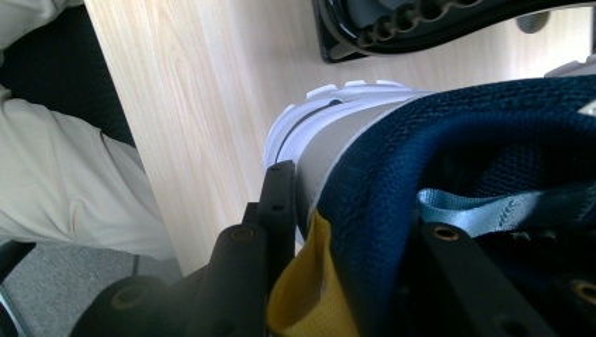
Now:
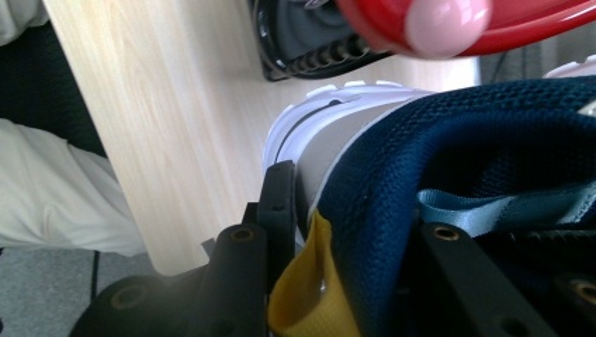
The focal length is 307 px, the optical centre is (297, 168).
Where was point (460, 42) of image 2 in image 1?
out of view
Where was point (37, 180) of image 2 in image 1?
[65, 171]
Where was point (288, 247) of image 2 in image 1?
on the gripper
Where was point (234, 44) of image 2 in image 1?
[286, 16]
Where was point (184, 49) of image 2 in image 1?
[228, 22]
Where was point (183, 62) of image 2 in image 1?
[225, 38]
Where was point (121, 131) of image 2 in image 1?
[153, 118]
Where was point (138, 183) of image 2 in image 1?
[170, 180]
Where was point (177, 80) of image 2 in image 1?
[218, 60]
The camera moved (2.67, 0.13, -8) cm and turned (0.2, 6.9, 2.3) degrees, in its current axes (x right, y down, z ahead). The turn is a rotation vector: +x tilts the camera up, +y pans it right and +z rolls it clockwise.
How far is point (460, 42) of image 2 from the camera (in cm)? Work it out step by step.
Match in image 1: out of view, so can't triangulate
Estimated depth ≈ 11.7 cm
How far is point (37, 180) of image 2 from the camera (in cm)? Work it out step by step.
Match in image 1: (65, 171)
Lens distortion: small
Corrected for the turn = (65, 171) rotated by (-0.2, -6.9, -2.3) degrees = (1, 184)
Disparity in x = 1 − 37 = -36 px
Pixels from centre = 1 − 297 = -296 px
Depth = (focal length × move right − pixels from centre × move ahead) ÷ disparity = (307 × 2.67 − (-296) × (-8)) ÷ (-36) = (819.69 − 2368) ÷ (-36) = -1548.31 ÷ (-36) = 43.0 cm
